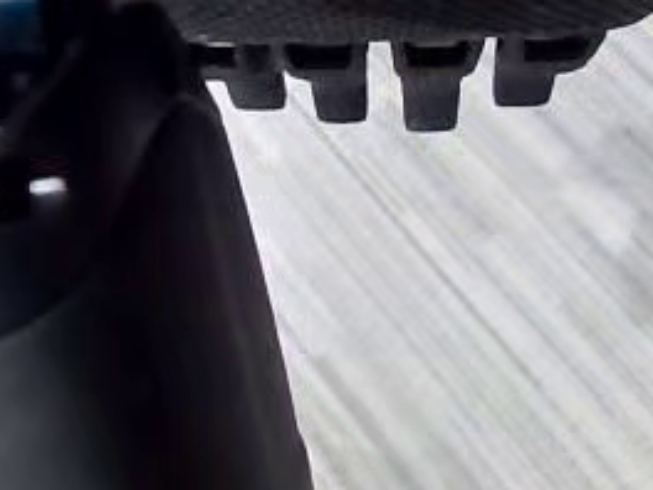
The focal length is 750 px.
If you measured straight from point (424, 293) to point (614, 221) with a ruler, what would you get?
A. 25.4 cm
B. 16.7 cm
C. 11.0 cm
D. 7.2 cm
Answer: A
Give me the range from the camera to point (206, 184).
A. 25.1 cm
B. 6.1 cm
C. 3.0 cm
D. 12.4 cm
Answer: B
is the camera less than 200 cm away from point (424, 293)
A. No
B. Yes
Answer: B
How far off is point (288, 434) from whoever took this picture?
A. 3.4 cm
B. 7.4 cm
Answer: B
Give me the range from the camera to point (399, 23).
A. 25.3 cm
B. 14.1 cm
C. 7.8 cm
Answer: C
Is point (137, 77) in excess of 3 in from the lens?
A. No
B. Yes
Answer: A
